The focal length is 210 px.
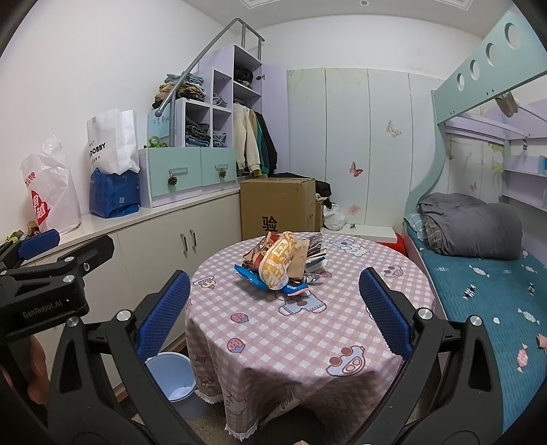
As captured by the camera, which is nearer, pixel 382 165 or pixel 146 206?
pixel 146 206

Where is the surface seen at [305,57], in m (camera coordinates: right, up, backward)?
(0.299, 1.519, -1.675)

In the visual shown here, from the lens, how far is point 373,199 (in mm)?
1752

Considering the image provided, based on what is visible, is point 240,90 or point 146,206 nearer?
point 146,206

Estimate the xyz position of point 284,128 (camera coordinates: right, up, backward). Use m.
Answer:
(0.089, 0.757, -1.846)

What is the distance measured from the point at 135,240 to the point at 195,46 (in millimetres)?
1700

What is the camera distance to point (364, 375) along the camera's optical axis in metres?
0.199

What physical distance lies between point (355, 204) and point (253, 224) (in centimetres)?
97.6

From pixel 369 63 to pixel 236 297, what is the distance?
6.931 ft

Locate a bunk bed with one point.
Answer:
(479, 274)

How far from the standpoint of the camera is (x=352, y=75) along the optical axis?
61.30 inches

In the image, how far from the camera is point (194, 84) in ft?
3.622

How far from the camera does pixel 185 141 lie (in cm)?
107.9

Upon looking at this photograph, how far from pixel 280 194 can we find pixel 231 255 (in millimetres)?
779

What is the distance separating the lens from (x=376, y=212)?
176.3 centimetres

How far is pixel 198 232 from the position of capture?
1.094m

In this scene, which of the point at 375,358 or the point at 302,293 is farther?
the point at 302,293

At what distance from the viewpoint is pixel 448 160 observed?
137.1 cm
